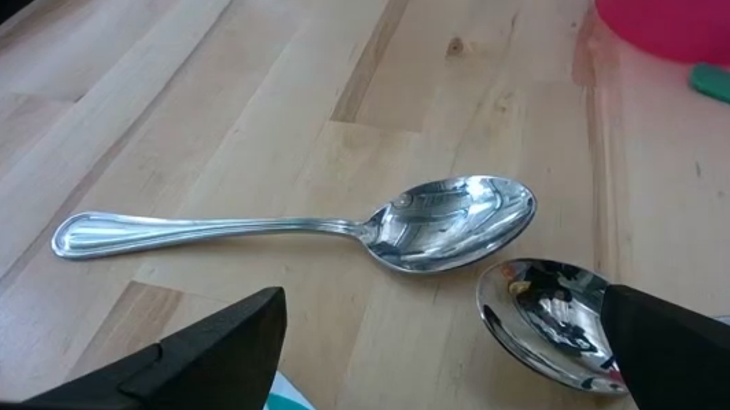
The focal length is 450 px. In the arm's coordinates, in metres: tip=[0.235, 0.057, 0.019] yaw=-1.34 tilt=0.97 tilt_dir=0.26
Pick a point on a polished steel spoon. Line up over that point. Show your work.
Polished steel spoon: pixel (448, 222)
Going straight down, the gripper lands at: (441, 359)
Error right in the picture ≈ 0.004 m
Error up in the picture ≈ 0.041 m
Picture right, in the arm's axes = (cos(yaw), sin(yaw)) = (cos(-1.34), sin(-1.34)) = (0.229, -0.973)
Picture up, in the arm's axes = (-sin(yaw), cos(yaw)) = (0.973, 0.229)
Move = error right × picture right + error up × picture up = 0.004 × (0.229, -0.973) + 0.041 × (0.973, 0.229) = (0.041, 0.005) m
Target = tip + move = (0.235, 0.057) + (0.041, 0.005) = (0.276, 0.062) m
Distance to move = √(0.041² + 0.005²) = 0.041 m
Lined up before moving (within 0.02 m)? 0.041 ≥ 0.02, so no
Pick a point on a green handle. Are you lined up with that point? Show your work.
Green handle: pixel (716, 82)
Going straight down, the gripper lands at: (441, 359)
Error right in the picture ≈ 0.136 m
Error up in the picture ≈ 0.129 m
Picture right, in the arm's axes = (cos(yaw), sin(yaw)) = (cos(-1.34), sin(-1.34)) = (0.229, -0.973)
Picture up, in the arm's axes = (-sin(yaw), cos(yaw)) = (0.973, 0.229)
Move = error right × picture right + error up × picture up = 0.136 × (0.229, -0.973) + 0.129 × (0.973, 0.229) = (0.157, -0.103) m
Target = tip + move = (0.235, 0.057) + (0.157, -0.103) = (0.392, -0.046) m
Distance to move = √(0.157² + (-0.103)²) = 0.188 m
Lined up (within 0.02 m)? 0.188 ≥ 0.02, so no
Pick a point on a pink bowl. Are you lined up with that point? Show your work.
Pink bowl: pixel (712, 18)
Going straight down, the gripper lands at: (441, 359)
Error right in the picture ≈ 0.121 m
Error up in the picture ≈ 0.135 m
Picture right, in the arm's axes = (cos(yaw), sin(yaw)) = (cos(-1.34), sin(-1.34)) = (0.229, -0.973)
Picture up, in the arm's axes = (-sin(yaw), cos(yaw)) = (0.973, 0.229)
Move = error right × picture right + error up × picture up = 0.121 × (0.229, -0.973) + 0.135 × (0.973, 0.229) = (0.159, -0.087) m
Target = tip + move = (0.235, 0.057) + (0.159, -0.087) = (0.394, -0.030) m
Distance to move = √(0.159² + (-0.087)²) = 0.181 m
Lined up (within 0.02 m)? 0.181 ≥ 0.02, so no
